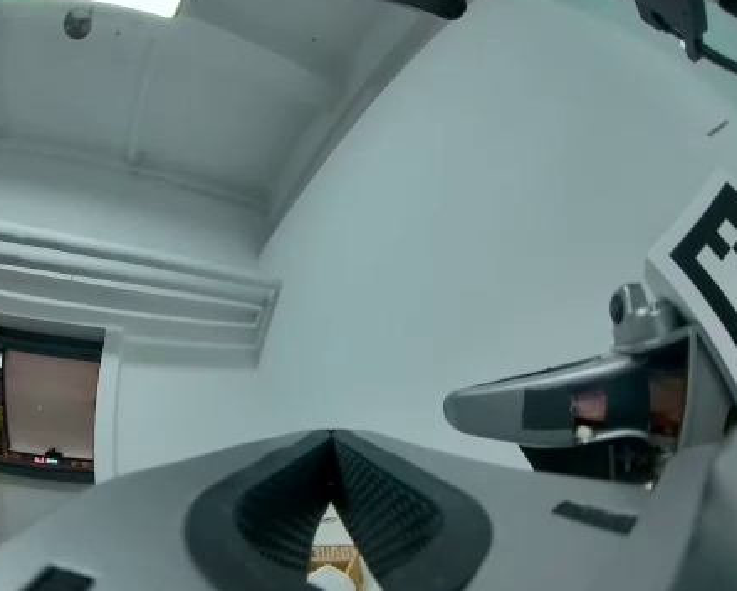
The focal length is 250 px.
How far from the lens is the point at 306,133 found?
5.943 feet

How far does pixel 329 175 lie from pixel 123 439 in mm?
1861

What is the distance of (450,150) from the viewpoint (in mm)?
792

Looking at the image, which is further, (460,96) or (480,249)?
(460,96)

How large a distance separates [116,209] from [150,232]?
309 mm

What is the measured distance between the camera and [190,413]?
3.832 feet

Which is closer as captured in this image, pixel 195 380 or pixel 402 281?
pixel 402 281

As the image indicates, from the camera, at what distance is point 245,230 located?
6.304 feet

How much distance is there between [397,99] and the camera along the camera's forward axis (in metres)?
1.03

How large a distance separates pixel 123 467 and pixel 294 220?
1.77 m

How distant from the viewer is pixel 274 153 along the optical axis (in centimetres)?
186.6

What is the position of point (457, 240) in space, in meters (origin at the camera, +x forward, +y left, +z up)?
(0.740, -0.264, 0.161)

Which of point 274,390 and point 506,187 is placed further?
point 274,390

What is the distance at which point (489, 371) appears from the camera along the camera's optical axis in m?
0.61

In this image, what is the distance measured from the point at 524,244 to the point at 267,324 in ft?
4.73

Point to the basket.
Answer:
(329,556)

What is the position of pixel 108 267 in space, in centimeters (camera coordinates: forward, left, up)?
(87.1, 128.4, 15.9)

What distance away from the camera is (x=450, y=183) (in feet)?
2.55
